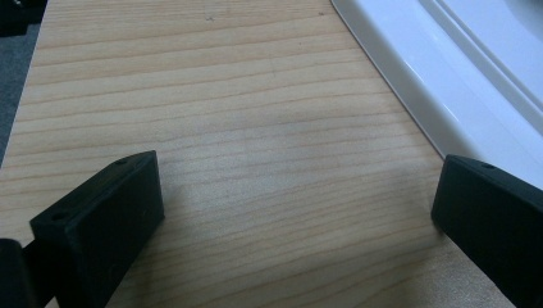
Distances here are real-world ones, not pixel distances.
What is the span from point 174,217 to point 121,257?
31 millimetres

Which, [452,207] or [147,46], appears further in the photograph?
[147,46]

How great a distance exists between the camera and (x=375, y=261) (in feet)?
0.305

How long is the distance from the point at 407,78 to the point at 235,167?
0.263 feet

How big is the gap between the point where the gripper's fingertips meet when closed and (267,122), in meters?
0.019

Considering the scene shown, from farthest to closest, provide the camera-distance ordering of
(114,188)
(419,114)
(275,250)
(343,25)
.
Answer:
(343,25) → (419,114) → (275,250) → (114,188)

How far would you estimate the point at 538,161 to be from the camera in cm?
9.9

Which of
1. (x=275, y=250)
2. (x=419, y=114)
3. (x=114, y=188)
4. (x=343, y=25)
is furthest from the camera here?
(x=343, y=25)

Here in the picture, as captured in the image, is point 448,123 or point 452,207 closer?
point 452,207

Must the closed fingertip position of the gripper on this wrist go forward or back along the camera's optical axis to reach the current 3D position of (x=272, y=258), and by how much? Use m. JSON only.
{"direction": "back", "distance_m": 0.018}

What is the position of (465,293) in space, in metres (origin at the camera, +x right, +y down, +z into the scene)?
(0.063, 0.045, 0.090)

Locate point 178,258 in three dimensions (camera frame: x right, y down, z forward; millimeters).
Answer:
(-31, 35, 93)

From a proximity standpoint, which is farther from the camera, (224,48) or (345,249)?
(224,48)

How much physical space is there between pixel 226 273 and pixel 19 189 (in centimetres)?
8.3

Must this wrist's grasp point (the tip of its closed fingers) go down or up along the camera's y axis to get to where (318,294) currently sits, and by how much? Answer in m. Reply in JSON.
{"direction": "down", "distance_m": 0.043}

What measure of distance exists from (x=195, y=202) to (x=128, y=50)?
3.24 inches

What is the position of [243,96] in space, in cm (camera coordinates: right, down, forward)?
(-1.2, -2.5, 12.0)

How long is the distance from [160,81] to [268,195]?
0.231 ft

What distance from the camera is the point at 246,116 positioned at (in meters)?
0.116

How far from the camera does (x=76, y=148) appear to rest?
0.358 ft

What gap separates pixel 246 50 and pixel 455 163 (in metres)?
0.098

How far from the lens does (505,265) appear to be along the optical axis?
6.2cm

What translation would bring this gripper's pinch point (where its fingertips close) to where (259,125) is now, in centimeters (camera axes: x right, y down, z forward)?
(-1.5, -1.4, 0.3)

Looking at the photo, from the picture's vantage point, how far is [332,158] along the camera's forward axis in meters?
0.109

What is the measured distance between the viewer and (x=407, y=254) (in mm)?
94

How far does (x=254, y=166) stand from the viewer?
0.107 m

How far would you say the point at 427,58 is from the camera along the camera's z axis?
119 mm
